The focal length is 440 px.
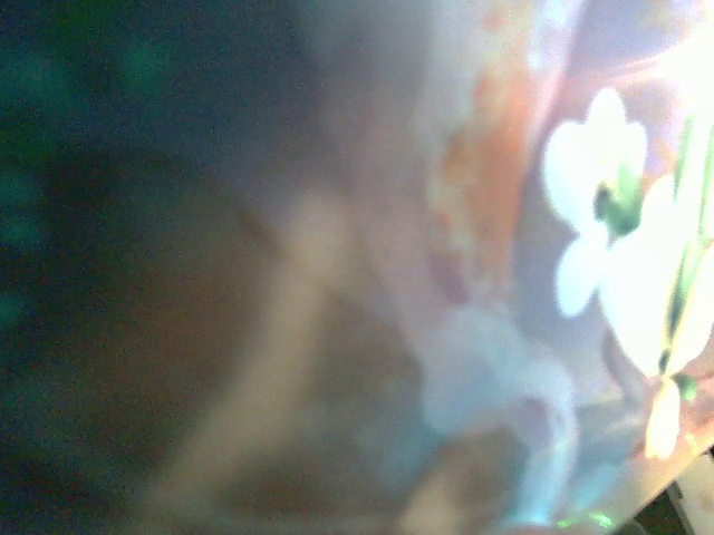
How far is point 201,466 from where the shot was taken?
41mm
